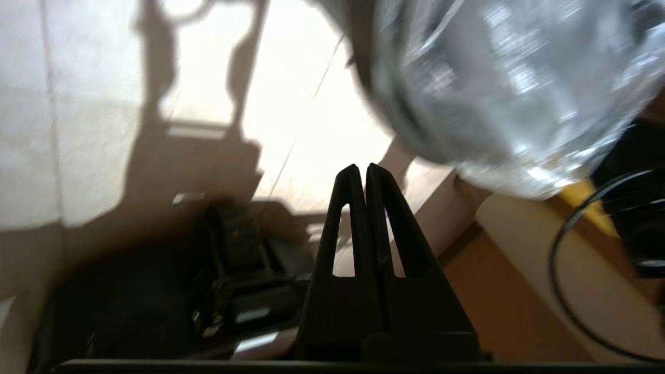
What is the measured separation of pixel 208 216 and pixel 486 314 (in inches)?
41.71

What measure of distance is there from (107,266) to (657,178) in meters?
0.695

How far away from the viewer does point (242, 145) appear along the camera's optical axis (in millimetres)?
511

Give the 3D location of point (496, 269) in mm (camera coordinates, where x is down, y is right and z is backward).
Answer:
(279, 580, -1163)

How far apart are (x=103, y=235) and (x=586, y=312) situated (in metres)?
0.957

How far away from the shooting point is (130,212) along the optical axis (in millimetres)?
513

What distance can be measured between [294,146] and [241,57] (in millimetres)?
178

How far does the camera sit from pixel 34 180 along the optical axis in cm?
41.3

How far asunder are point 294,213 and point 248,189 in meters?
0.139

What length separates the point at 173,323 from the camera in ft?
1.307

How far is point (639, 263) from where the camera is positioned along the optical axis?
301 mm

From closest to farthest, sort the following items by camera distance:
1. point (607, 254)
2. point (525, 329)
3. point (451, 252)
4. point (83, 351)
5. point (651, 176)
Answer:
point (651, 176), point (83, 351), point (607, 254), point (525, 329), point (451, 252)

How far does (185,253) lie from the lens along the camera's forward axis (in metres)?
0.550

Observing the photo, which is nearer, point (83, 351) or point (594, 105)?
point (594, 105)

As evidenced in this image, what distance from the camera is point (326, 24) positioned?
0.434m

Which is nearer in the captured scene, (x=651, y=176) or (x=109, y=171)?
(x=651, y=176)

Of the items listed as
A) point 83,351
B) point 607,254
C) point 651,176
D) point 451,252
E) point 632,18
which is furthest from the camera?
point 451,252

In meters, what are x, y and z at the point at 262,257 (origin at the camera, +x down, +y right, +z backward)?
(0.105, -0.106, -0.525)

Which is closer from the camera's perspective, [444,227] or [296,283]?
[296,283]

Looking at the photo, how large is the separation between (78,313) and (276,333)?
0.913ft

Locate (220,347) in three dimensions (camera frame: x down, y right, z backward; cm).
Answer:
(18.4, -12.7, -39.1)

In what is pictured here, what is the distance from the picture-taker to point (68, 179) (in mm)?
431

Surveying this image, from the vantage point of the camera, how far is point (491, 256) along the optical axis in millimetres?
1177
